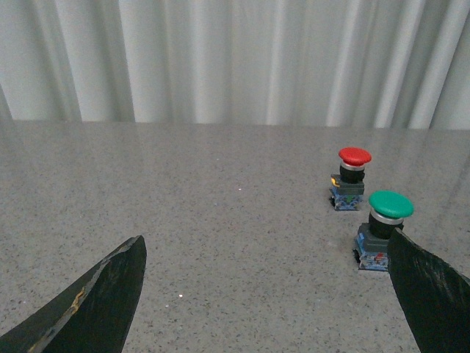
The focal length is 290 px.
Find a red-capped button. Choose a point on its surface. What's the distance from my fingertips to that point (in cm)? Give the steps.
Where the fingertips would meet: at (260, 242), depth ≈ 10.2 cm
Red-capped button: at (353, 156), depth ≈ 34.9 cm
Forward = object depth - fingertip depth = 34.9 - 10.2 = 24.7 cm
Right of the fingertips ≈ 13.3 cm
Down from the fingertips ≈ -5.1 cm
Total distance = √(forward² + right² + down²) = √(24.7² + 13.3² + (-5.1)²) = 28.5 cm
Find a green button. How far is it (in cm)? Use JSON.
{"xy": [391, 204], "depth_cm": 26.3}
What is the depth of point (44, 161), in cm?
50.1
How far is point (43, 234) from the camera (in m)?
0.335
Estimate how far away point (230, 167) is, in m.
0.486
